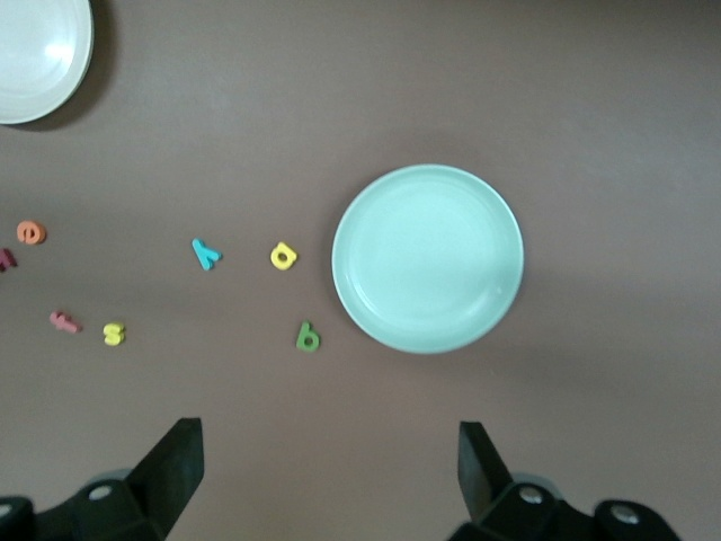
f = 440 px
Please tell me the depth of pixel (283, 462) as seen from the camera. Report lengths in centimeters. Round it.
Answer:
54 cm
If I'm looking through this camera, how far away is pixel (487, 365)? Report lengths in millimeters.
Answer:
501 mm
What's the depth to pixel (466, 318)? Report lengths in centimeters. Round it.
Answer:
48 cm
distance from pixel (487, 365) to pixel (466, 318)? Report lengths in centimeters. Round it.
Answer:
7 cm
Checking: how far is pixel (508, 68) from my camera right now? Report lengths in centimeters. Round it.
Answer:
44 cm
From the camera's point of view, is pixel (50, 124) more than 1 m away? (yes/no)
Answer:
no
